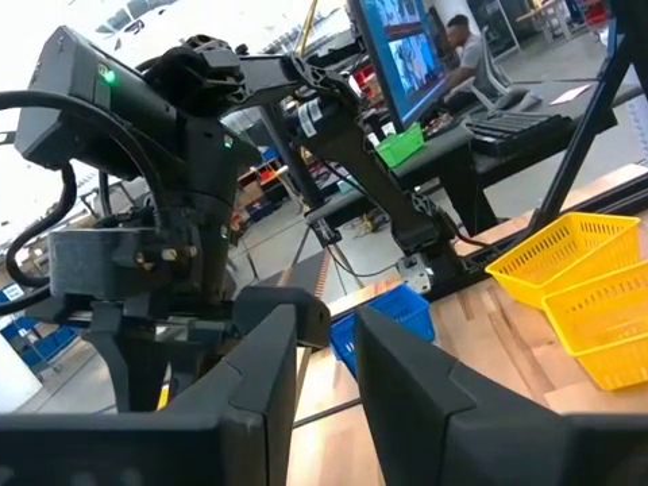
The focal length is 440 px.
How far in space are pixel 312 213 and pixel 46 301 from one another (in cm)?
94.0

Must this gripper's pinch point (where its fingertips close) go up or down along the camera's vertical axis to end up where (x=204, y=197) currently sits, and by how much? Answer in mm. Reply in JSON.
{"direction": "up", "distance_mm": 48}

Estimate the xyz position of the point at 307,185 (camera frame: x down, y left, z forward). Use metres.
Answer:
(-0.153, 0.048, 1.174)

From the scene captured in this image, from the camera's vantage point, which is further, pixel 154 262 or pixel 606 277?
pixel 606 277

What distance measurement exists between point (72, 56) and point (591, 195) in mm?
800

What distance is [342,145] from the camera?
1.814 ft

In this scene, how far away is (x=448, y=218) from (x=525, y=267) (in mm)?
139

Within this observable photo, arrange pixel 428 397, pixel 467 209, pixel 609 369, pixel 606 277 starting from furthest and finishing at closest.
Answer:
pixel 467 209 > pixel 606 277 > pixel 609 369 > pixel 428 397

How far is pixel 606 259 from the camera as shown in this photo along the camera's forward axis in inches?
21.41

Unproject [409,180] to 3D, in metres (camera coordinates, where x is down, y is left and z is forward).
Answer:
(-0.151, -0.204, 1.076)

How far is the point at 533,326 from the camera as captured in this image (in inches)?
22.15

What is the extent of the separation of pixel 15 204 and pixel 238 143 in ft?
17.630

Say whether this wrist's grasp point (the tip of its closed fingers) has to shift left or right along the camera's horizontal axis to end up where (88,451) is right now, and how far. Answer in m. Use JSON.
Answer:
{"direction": "left", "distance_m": 0.020}

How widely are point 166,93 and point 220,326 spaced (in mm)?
145

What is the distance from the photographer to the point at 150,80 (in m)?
0.253

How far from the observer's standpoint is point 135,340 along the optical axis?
0.805ft

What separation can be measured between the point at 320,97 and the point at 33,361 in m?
5.304

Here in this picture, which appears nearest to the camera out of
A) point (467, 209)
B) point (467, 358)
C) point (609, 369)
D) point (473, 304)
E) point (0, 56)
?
point (609, 369)

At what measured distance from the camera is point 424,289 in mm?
741

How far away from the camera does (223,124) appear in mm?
283

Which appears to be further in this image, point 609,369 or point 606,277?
point 606,277

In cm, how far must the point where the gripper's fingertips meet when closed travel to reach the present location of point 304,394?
61.8

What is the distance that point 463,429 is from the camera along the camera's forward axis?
5.4cm

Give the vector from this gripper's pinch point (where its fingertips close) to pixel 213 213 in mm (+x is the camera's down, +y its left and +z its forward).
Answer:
(-38, 68, 153)

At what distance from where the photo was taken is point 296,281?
3.521m

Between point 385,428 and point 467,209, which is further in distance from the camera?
point 467,209

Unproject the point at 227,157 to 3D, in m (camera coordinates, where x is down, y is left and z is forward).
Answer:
(-0.055, 0.062, 0.278)
